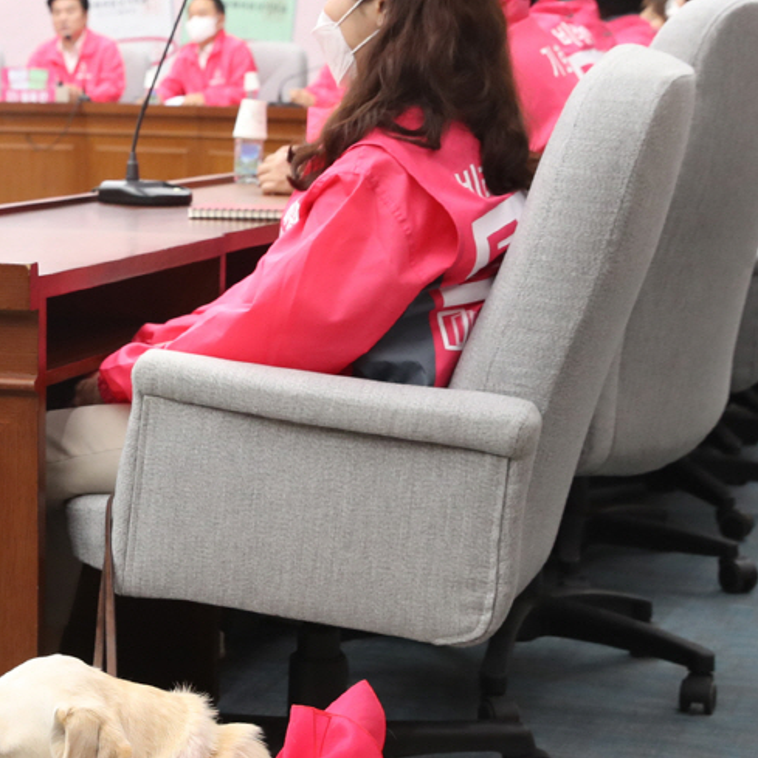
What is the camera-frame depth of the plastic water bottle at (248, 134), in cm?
379.1
